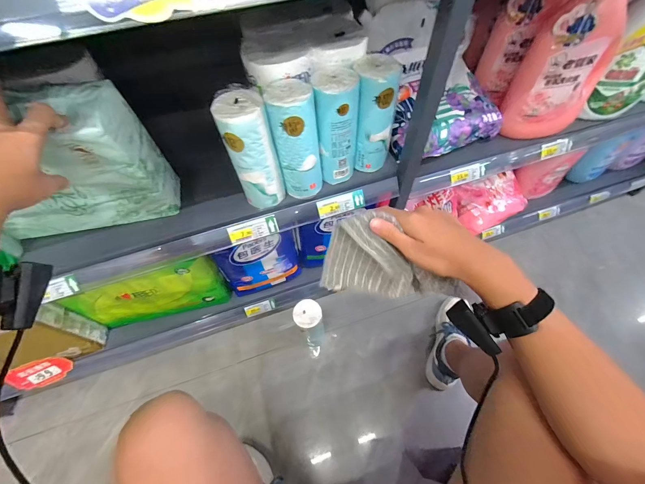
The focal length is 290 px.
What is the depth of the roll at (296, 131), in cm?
51.7
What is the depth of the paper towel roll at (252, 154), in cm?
50.0
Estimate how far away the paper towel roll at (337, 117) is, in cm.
53.3
